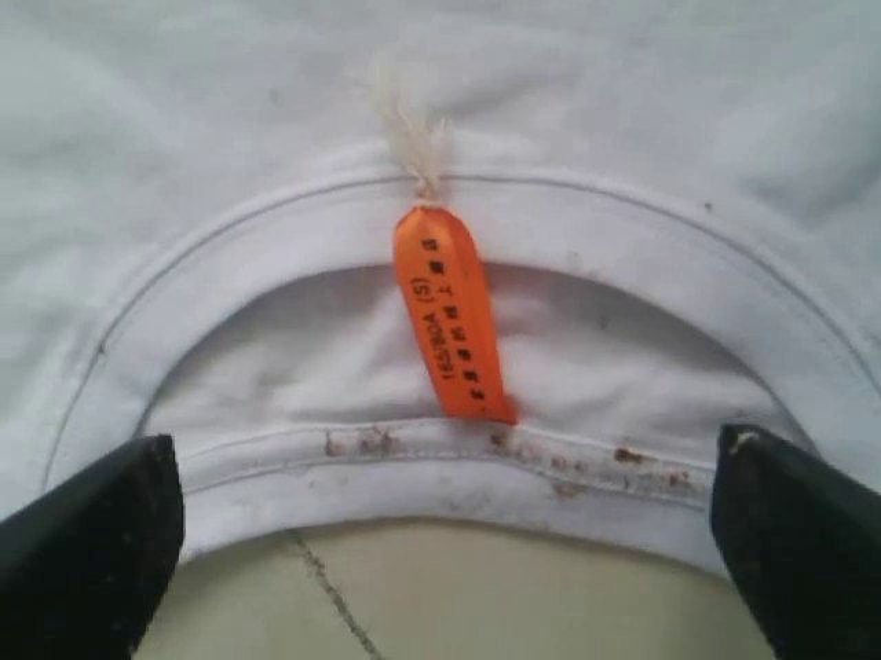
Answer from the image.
Question: So if I just push forward from here, do I pass within 30 millimeters of the T-shirt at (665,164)? Yes or no?
Answer: No

Question: how far ahead of the gripper tips is the T-shirt along its axis
Answer: 35 millimeters

Question: the move, not forward, that aims the claw at the orange neck tag?
Answer: Left by 2 millimeters, up by 30 millimeters

Question: How far forward is the orange neck tag, measured from the fingertips along where the gripper points?
Answer: 29 millimeters

